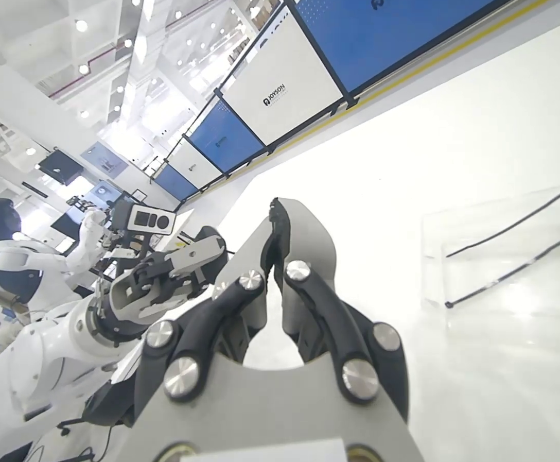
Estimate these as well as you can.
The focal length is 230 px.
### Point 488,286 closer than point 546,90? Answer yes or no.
Yes

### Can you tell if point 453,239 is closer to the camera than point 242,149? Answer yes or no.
Yes

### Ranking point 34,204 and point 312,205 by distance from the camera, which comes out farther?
point 34,204

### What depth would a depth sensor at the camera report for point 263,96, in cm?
227.6

